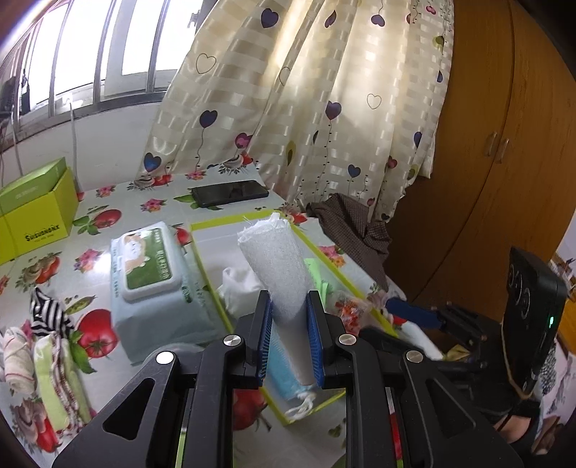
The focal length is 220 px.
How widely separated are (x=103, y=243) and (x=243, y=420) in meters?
0.333

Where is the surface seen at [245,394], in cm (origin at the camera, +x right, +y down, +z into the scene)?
(-3.8, 14.4, 16.9)

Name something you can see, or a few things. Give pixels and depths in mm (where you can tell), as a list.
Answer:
- phone (230, 193): 457 mm
- green box (32, 209)
- green-rimmed tray (212, 274)
- rolled white cloth (277, 266): 111 mm
- striped cloth (47, 313)

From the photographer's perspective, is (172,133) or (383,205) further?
(383,205)

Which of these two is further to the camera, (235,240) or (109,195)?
(109,195)

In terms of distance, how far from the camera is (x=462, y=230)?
2.181 ft

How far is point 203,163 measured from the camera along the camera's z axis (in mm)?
519

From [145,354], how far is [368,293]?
28.8 centimetres

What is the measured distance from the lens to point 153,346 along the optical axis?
6.13 inches

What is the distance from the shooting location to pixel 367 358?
66 millimetres

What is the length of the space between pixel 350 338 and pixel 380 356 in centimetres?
1.4

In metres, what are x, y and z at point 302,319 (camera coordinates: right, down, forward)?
(0.009, 0.042, 0.114)

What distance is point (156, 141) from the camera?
0.410 metres

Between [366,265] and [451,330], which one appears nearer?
[451,330]

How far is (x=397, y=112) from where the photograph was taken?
0.622 m

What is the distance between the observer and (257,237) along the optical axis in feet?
0.367

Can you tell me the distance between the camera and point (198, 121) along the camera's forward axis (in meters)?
0.404

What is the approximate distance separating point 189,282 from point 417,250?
0.938 metres
